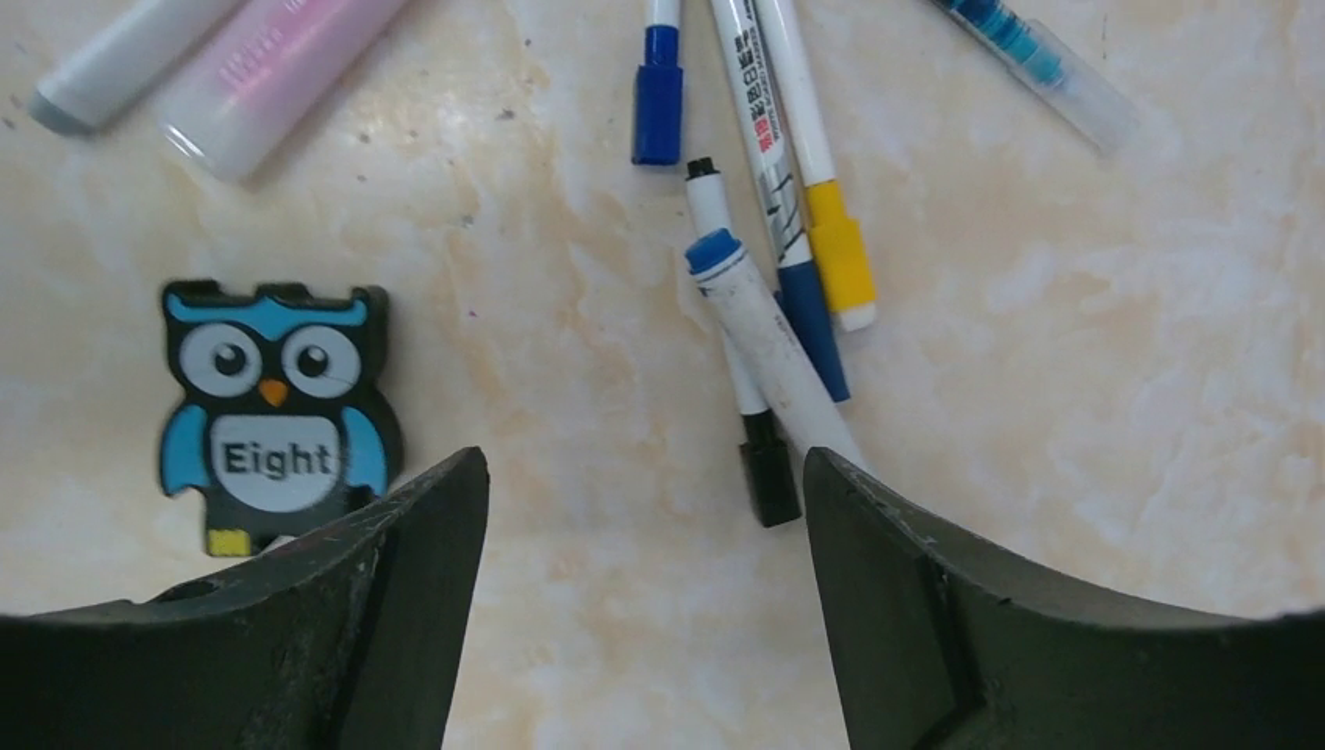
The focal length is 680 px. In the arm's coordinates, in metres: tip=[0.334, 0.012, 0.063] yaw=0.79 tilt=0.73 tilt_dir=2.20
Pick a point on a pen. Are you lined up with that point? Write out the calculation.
Pen: pixel (835, 230)
Where the gripper would land, going straight down: (624, 425)
Error right in the image ≈ 0.057 m
Error up in the image ≈ 0.056 m
Image right, in the arm's axes = (cos(yaw), sin(yaw)) = (cos(0.79), sin(0.79)) = (0.704, 0.710)
Image up, in the arm's axes = (-sin(yaw), cos(yaw)) = (-0.710, 0.704)
Move = error right * image right + error up * image up = 0.057 * (0.704, 0.710) + 0.056 * (-0.710, 0.704) = (0.000, 0.080) m
Target = tip + move = (0.334, 0.012) + (0.000, 0.080) = (0.334, 0.092) m
Distance to move = sqrt(0.000^2 + 0.080^2) = 0.080 m
Lined up (within 0.02 m)? 0.080 >= 0.02, so no
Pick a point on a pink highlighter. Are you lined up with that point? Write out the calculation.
Pink highlighter: pixel (278, 55)
Where the gripper would land, going straight down: (624, 425)
Error right in the image ≈ -0.083 m
Error up in the image ≈ 0.094 m
Image right, in the arm's axes = (cos(yaw), sin(yaw)) = (cos(0.79), sin(0.79)) = (0.704, 0.710)
Image up, in the arm's axes = (-sin(yaw), cos(yaw)) = (-0.710, 0.704)
Move = error right * image right + error up * image up = -0.083 * (0.704, 0.710) + 0.094 * (-0.710, 0.704) = (-0.125, 0.007) m
Target = tip + move = (0.334, 0.012) + (-0.125, 0.007) = (0.209, 0.019) m
Distance to move = sqrt((-0.125)^2 + 0.007^2) = 0.125 m
Lined up (within 0.02 m)? 0.125 >= 0.02, so no
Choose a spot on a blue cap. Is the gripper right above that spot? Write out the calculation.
Blue cap: pixel (660, 78)
Where the gripper would land, going straight down: (624, 425)
Error right in the image ≈ 0.008 m
Error up in the image ≈ 0.093 m
Image right, in the arm's axes = (cos(yaw), sin(yaw)) = (cos(0.79), sin(0.79)) = (0.704, 0.710)
Image up, in the arm's axes = (-sin(yaw), cos(yaw)) = (-0.710, 0.704)
Move = error right * image right + error up * image up = 0.008 * (0.704, 0.710) + 0.093 * (-0.710, 0.704) = (-0.060, 0.071) m
Target = tip + move = (0.334, 0.012) + (-0.060, 0.071) = (0.274, 0.083) m
Distance to move = sqrt((-0.060)^2 + 0.071^2) = 0.093 m
Lined up (within 0.02 m)? 0.093 >= 0.02, so no
